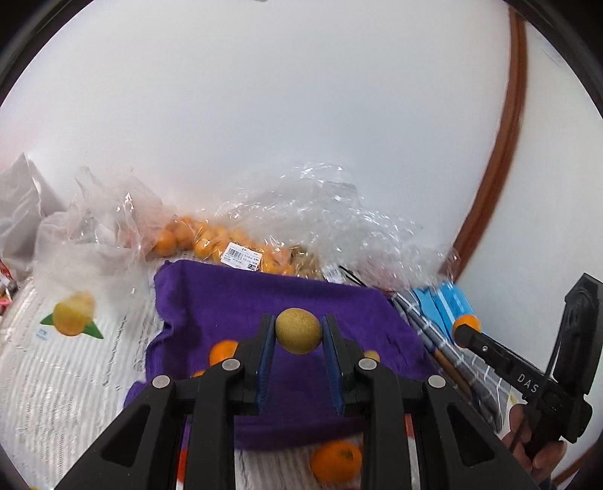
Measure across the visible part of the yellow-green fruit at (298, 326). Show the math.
Actual size ~ 2.4 cm
Endpoints: (298, 308), (298, 354)
Size in pixels = 354 - 308 = 46 px
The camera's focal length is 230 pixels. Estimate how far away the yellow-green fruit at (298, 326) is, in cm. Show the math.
Distance from the camera = focal length * actual size / size in pixels = 230 * 2.4 / 46 = 12.0 cm
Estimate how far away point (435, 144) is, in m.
0.445
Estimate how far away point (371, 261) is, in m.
0.478
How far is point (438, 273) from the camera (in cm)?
58.8
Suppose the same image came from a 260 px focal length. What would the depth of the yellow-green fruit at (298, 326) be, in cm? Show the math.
Distance from the camera = focal length * actual size / size in pixels = 260 * 2.4 / 46 = 13.6 cm
